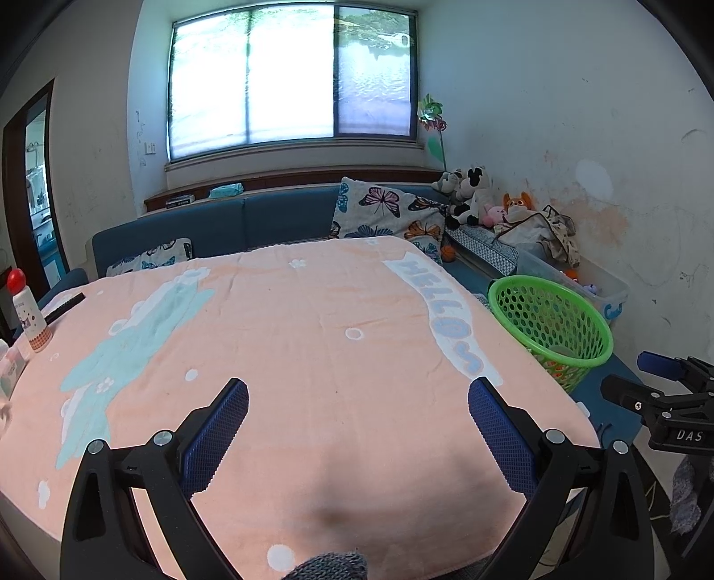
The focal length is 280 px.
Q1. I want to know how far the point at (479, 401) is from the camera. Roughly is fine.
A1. 10 centimetres

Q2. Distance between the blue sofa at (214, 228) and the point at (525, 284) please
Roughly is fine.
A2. 137 centimetres

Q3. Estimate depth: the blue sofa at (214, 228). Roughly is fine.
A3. 126 centimetres

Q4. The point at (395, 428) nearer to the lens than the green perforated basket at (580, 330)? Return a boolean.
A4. true

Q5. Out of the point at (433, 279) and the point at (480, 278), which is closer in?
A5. the point at (433, 279)

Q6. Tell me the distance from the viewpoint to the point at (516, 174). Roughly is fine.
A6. 111 centimetres

